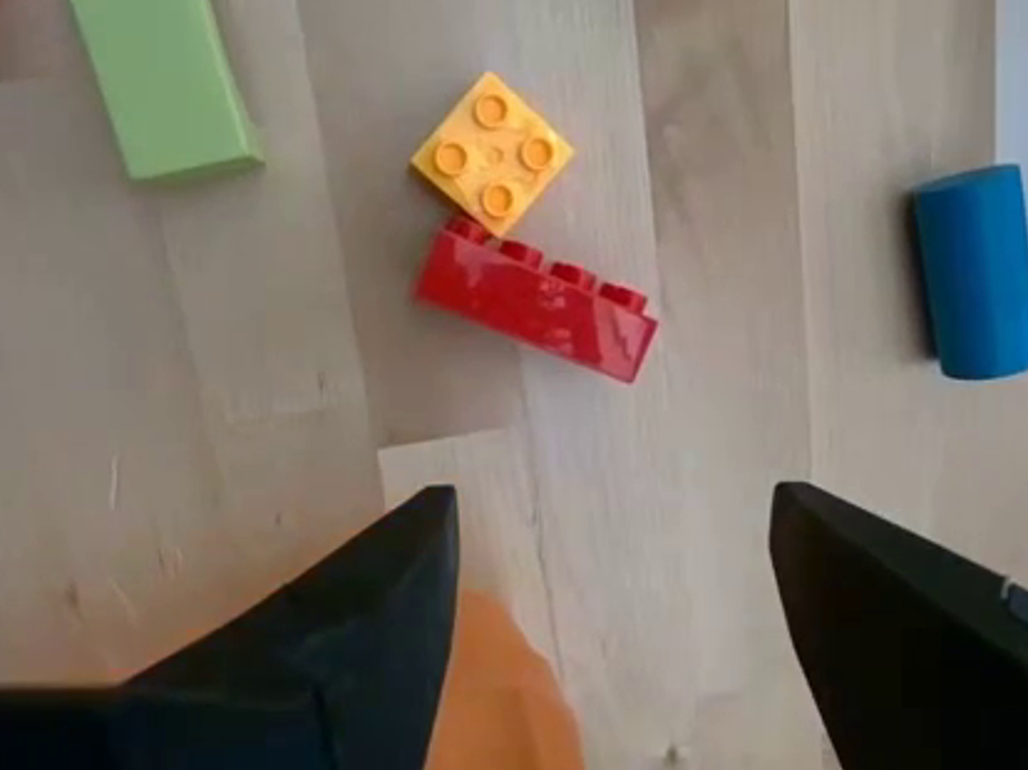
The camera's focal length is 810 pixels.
(1) Planning a pinch grasp on the yellow square brick at (497, 147): how wide is it? (in millimeters) Answer in a sentence.
Solution: The yellow square brick at (497, 147) measures 32 mm across.
(2) How long would a straight line from the blue cylinder at (979, 269) to the red brick at (540, 304) be? (in millimeters) Answer in a sentence.
Solution: Going straight from the blue cylinder to the red brick at (540, 304) covers 135 mm.
(3) Can you tell how far the yellow square brick at (497, 147) is from the camera? (in millimeters) Answer in a sentence.
Solution: From where the picture was taken, the yellow square brick at (497, 147) is about 214 mm away.
